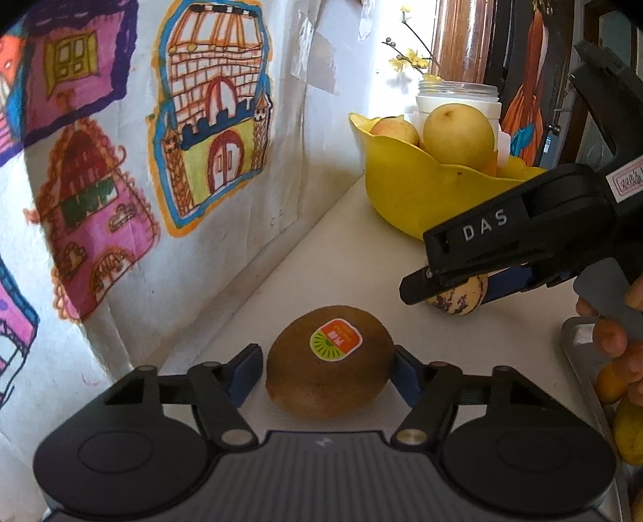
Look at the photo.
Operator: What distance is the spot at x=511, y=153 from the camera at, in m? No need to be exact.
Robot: The spot at x=511, y=153 sits about 0.71 m away.
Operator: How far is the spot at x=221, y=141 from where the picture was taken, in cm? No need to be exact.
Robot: 12 cm.
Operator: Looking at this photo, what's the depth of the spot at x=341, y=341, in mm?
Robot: That's 119 mm.
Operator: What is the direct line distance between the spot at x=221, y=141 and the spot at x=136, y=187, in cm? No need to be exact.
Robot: 5 cm or so.
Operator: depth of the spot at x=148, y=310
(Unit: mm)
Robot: About 102 mm from the camera.
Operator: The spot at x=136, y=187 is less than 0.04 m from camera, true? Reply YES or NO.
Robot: NO
